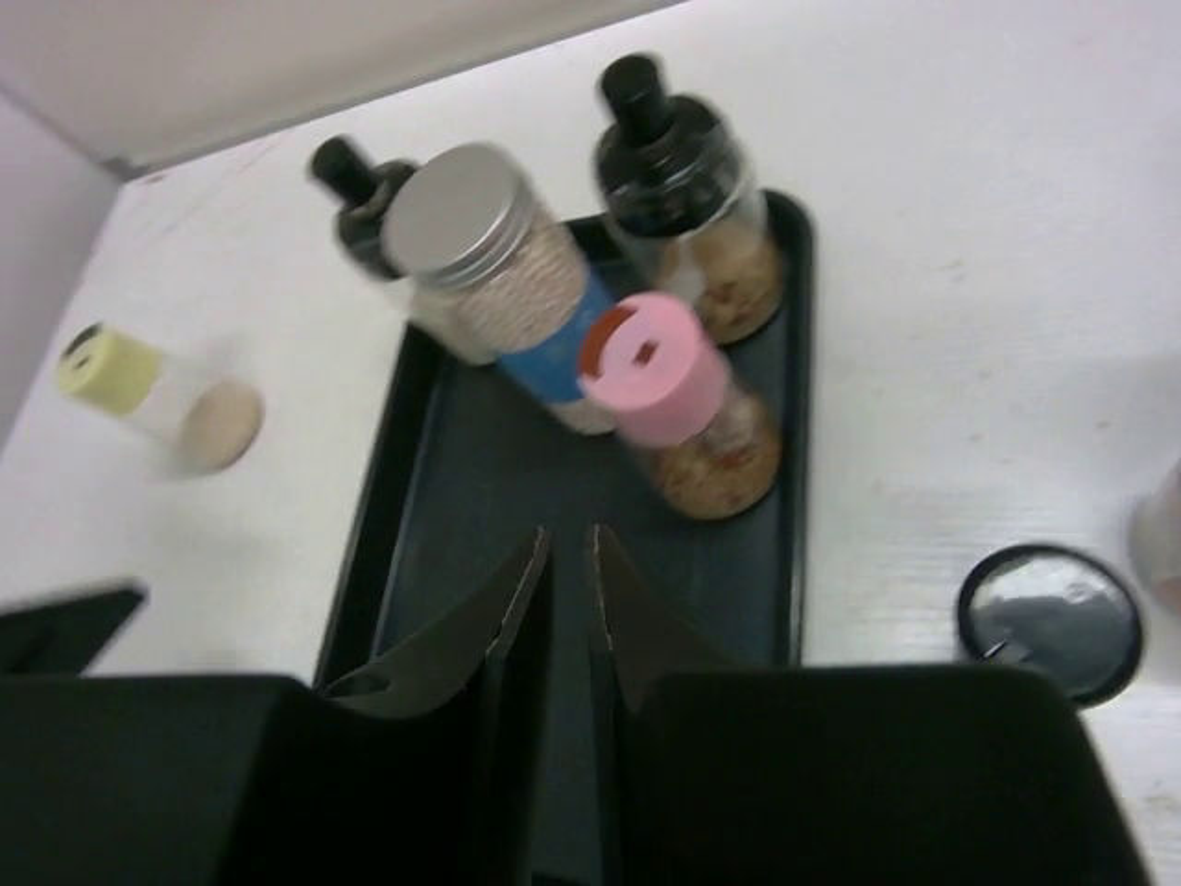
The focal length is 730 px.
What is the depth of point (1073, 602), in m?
0.177
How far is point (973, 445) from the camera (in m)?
0.301
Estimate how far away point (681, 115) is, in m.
0.280
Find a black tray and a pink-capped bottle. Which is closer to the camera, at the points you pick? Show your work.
Black tray: pixel (473, 469), depth ≈ 40.6 cm
Pink-capped bottle: pixel (707, 443), depth ≈ 28.0 cm
Depths: 28.0 < 40.6
Closer: pink-capped bottle
